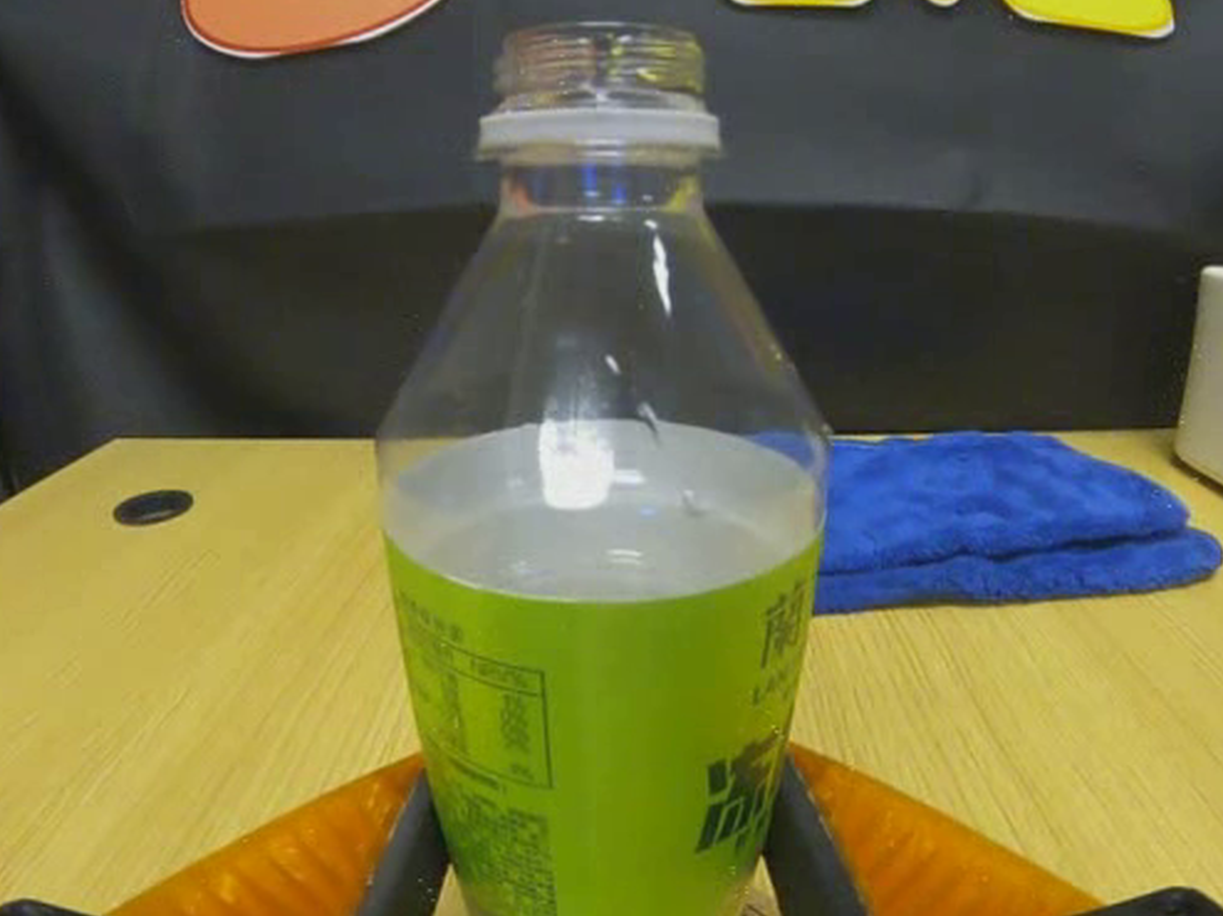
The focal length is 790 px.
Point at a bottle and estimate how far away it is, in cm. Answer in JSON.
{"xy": [602, 439], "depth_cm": 8.9}
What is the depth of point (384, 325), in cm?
54.3
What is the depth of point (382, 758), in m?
0.228
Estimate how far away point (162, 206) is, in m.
0.522
